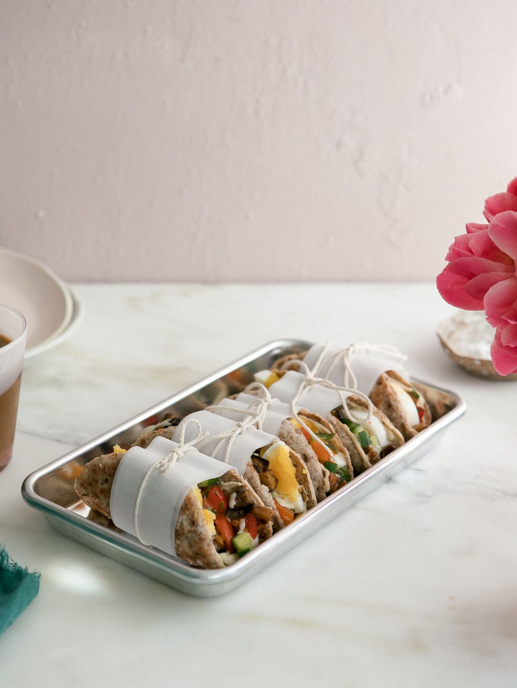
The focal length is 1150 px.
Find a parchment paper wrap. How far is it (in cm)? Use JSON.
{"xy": [157, 489], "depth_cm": 69.8}
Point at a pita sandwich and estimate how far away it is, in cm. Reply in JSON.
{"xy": [195, 515], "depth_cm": 68.6}
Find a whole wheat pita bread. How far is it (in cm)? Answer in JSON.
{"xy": [187, 516], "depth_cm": 68.7}
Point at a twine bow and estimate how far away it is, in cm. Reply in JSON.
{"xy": [168, 463], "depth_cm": 70.7}
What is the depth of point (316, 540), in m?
0.758
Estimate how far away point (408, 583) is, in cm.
72.2
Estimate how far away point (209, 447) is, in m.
0.749
